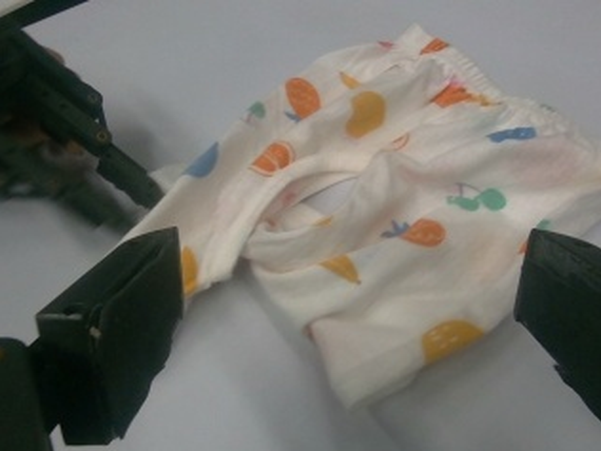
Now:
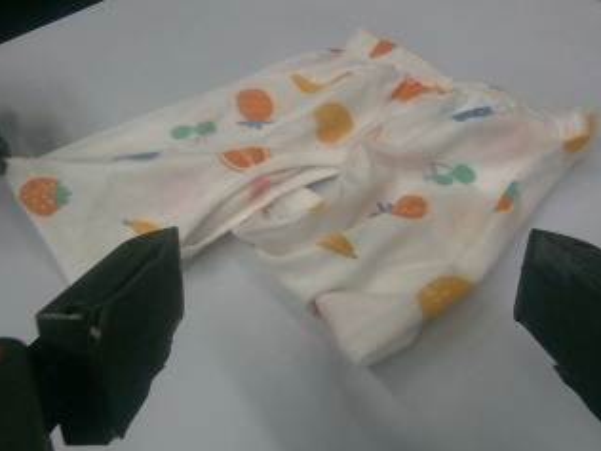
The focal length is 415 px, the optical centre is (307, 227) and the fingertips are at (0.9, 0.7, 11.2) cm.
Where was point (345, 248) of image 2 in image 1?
[348, 271]
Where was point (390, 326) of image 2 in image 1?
[389, 369]
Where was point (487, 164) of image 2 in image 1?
[521, 191]
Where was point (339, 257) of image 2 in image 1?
[341, 281]
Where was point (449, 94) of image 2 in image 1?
[493, 107]
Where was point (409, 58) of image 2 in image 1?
[461, 60]
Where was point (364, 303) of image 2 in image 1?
[362, 335]
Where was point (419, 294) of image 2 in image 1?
[424, 336]
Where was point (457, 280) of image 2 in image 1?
[468, 326]
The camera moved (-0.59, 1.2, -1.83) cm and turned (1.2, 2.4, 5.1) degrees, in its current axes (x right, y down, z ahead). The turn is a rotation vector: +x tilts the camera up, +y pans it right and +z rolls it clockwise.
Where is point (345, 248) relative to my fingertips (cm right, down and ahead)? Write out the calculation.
In image 1: (348, 271)
Lens distortion: small
Without the rotation = (348, 271) rotated by (-1.2, -2.4, -5.1) degrees = (335, 277)
Parallax in y = 277 - 248 = 29 px
Pixels from centre = 277 - 227 = 50 px
Depth = (focal length * move down - pixels from centre * move ahead) / parallax = (415 * 1.2 - 50 * (-1.83)) / 29 = (498 - (-91.5)) / 29 = 589.5 / 29 = 20.3 cm
Right of the camera = (x - centre x) * depth / focal length = (345 - 307) * 20.3 / 415 = 1.9 cm
Down from the camera = (y - centre y) * depth / focal length = (248 - 227) * 20.3 / 415 = 1.0 cm
Offset = (right, down, depth) - fingertips = (1.9, 1.0, 20.3) - (0.9, 0.7, 11.2) = (1.0, 0.3, 9.1) cm
Would closing now pinch that exact spot? no
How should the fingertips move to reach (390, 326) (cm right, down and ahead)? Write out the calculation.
In image 1: (389, 369)
Lens distortion: small
Without the rotation = (389, 369) rotated by (-1.2, -2.4, -5.1) degrees = (384, 370)
Parallax in y = 370 - 326 = 44 px
Pixels from centre = 370 - 227 = 143 px
Depth = (focal length * move down - pixels from centre * move ahead) / parallax = (415 * 1.2 - 143 * (-1.83)) / 44 = (498 - (-261.69)) / 44 = 759.69 / 44 = 17.3 cm
Right of the camera = (x - centre x) * depth / focal length = (390 - 307) * 17.3 / 415 = 3.5 cm
Down from the camera = (y - centre y) * depth / focal length = (326 - 227) * 17.3 / 415 = 4.1 cm
Offset = (right, down, depth) - fingertips = (3.5, 4.1, 17.3) - (0.9, 0.7, 11.2) = (2.6, 3.4, 6.1) cm
Would closing now pinch that exact spot? no
